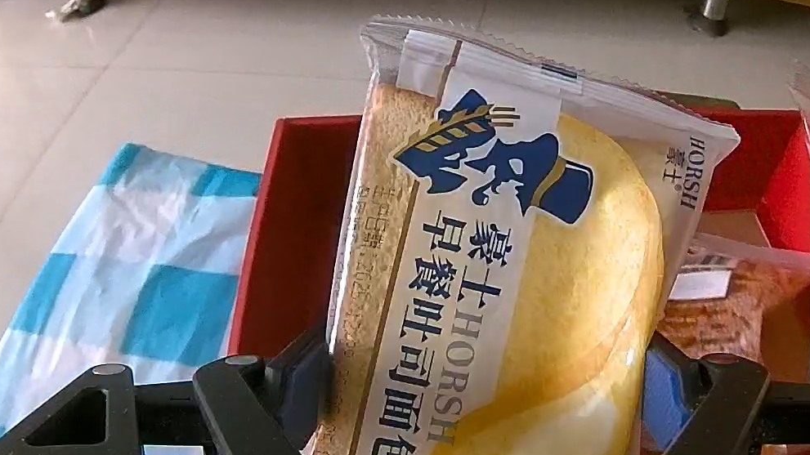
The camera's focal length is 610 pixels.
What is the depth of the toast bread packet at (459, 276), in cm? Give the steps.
Actual span ≈ 7.1 cm
Endpoints: (338, 262), (665, 301)
Apparent span = √((665 - 338)² + (301 - 262)²) = 329 px
Distance = focal length · actual span / apparent span = 610 · 7.1 / 329 = 13.2 cm
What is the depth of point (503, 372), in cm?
12.8
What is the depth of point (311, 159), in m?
0.29
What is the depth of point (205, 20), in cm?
89.7
